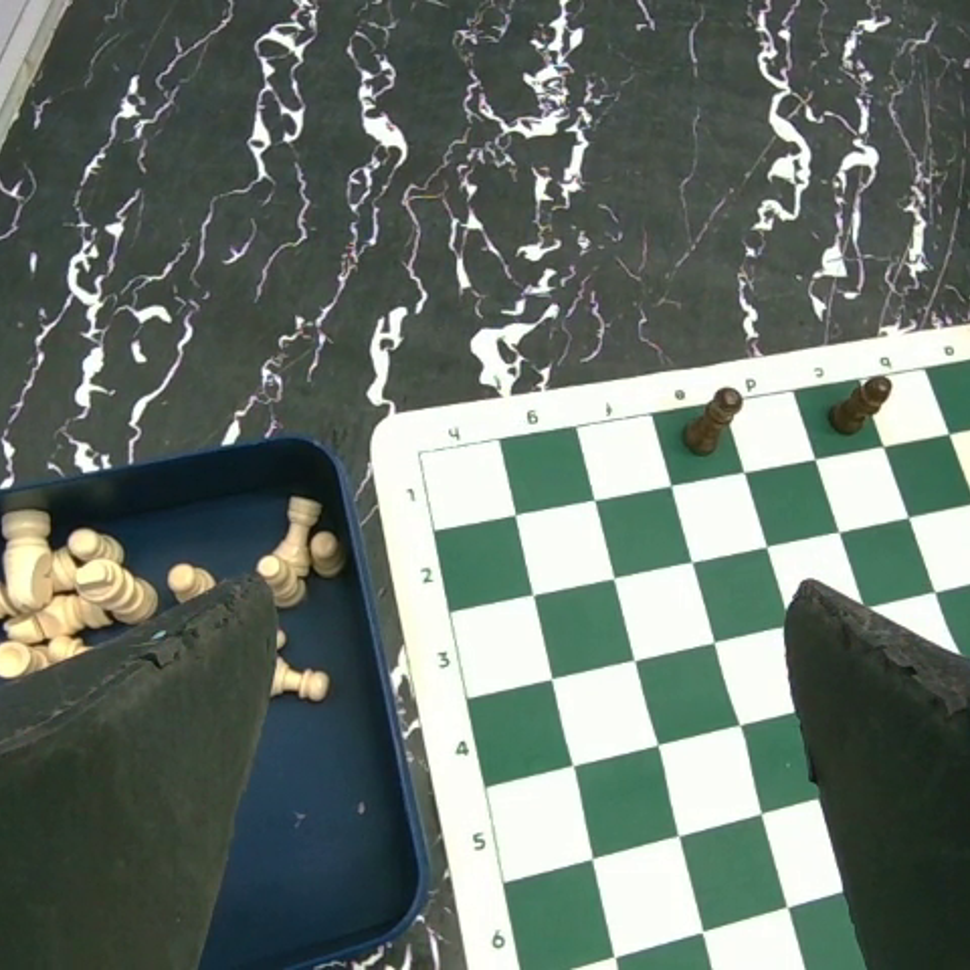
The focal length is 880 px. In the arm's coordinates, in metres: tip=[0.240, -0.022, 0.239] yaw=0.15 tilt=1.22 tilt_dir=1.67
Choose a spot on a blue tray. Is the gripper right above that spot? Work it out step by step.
Blue tray: at (322, 894)
Where the gripper would land: (464, 717)
Error right in the image ≈ -0.053 m
Error up in the image ≈ -0.067 m
Image right, in the arm's axes = (cos(yaw), sin(yaw)) = (cos(0.15), sin(0.15)) = (0.989, 0.149)
Image up, in the arm's axes = (-sin(yaw), cos(yaw)) = (-0.149, 0.989)
Move = error right × image right + error up × image up = -0.053 × (0.989, 0.149) + (-0.067) × (-0.149, 0.989) = (-0.042, -0.074) m
Target = tip + move = (0.240, -0.022) + (-0.042, -0.074) = (0.198, -0.096) m
Distance to move = √((-0.042)² + (-0.074)²) = 0.085 m
Lined up (within 0.02 m)? 0.085 ≥ 0.02, so no
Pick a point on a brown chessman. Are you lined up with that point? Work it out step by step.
Brown chessman: at (704, 433)
Where the gripper would land: (464, 717)
Error right in the image ≈ 0.104 m
Error up in the image ≈ 0.124 m
Image right, in the arm's axes = (cos(yaw), sin(yaw)) = (cos(0.15), sin(0.15)) = (0.989, 0.149)
Image up, in the arm's axes = (-sin(yaw), cos(yaw)) = (-0.149, 0.989)
Move = error right × image right + error up × image up = 0.104 × (0.989, 0.149) + 0.124 × (-0.149, 0.989) = (0.084, 0.138) m
Target = tip + move = (0.240, -0.022) + (0.084, 0.138) = (0.324, 0.116) m
Distance to move = √(0.084² + 0.138²) = 0.162 m
Lined up (within 0.02 m)? 0.162 ≥ 0.02, so no
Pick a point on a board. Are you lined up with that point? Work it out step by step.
Board: at (603, 556)
Where the gripper would land: (464, 717)
Error right in the image ≈ 0.060 m
Error up in the image ≈ 0.070 m
Image right, in the arm's axes = (cos(yaw), sin(yaw)) = (cos(0.15), sin(0.15)) = (0.989, 0.149)
Image up, in the arm's axes = (-sin(yaw), cos(yaw)) = (-0.149, 0.989)
Move = error right × image right + error up × image up = 0.060 × (0.989, 0.149) + 0.070 × (-0.149, 0.989) = (0.049, 0.078) m
Target = tip + move = (0.240, -0.022) + (0.049, 0.078) = (0.289, 0.056) m
Distance to move = √(0.049² + 0.078²) = 0.092 m
Lined up (within 0.02 m)? 0.092 ≥ 0.02, so no
